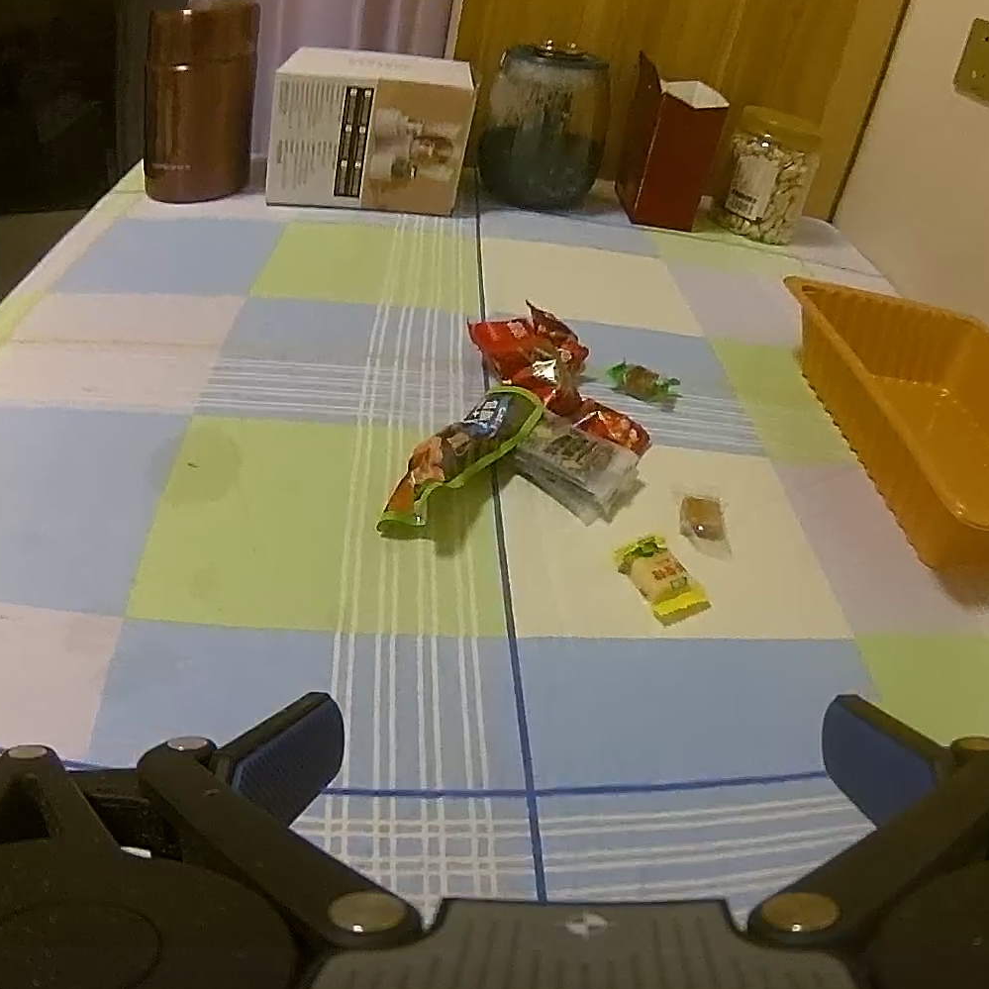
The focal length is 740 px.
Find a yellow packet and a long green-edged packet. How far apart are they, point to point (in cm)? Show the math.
Yellow packet: pixel (672, 593), depth ≈ 35.2 cm
Long green-edged packet: pixel (446, 459), depth ≈ 35.6 cm
Gap in the image plane ≈ 12.7 cm
Depth gap = 35.6 - 35.2 = 0.4 cm
Distance = √(gap in the image plane² + depth gap²) = √(12.7² + 0.4²) = 12.7 cm
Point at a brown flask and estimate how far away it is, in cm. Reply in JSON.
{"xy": [199, 48], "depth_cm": 49.6}
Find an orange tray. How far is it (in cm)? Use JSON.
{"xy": [986, 472], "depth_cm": 50.8}
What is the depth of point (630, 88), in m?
0.731
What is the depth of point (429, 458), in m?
0.353
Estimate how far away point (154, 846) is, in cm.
7.9
